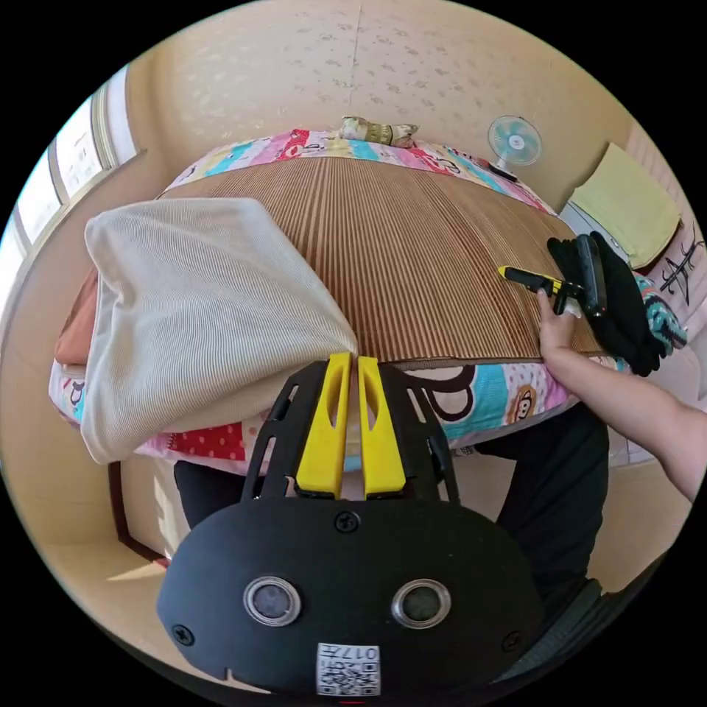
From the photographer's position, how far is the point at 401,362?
0.263 metres

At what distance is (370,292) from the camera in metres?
0.300

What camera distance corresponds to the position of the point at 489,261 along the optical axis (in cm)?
36.7

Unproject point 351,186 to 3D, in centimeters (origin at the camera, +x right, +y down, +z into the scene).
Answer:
(-1.0, -47.4, 45.1)

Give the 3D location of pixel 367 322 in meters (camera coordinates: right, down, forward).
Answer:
(0.017, -0.053, 0.279)

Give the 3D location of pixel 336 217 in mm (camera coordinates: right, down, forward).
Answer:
(-40, -300, 376)

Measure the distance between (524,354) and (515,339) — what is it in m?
0.031

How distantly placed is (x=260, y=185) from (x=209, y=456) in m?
0.701

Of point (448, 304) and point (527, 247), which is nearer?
point (448, 304)

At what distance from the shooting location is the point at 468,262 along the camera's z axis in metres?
0.354

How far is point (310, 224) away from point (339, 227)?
0.063 meters

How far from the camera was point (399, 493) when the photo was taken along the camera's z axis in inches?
2.38

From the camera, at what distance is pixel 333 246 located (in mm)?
336

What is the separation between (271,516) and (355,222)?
18.11 inches

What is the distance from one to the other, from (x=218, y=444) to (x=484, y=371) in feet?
1.197

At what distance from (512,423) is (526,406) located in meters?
0.038

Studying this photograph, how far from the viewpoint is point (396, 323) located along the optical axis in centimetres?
28.2

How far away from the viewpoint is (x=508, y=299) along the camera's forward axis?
329 millimetres

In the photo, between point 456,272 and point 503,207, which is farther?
point 503,207

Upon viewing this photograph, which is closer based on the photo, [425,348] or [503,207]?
[425,348]

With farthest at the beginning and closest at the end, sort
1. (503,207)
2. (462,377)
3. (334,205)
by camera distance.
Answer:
(503,207)
(334,205)
(462,377)

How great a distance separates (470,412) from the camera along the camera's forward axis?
0.259 m

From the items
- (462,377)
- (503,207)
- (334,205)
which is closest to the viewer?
(462,377)
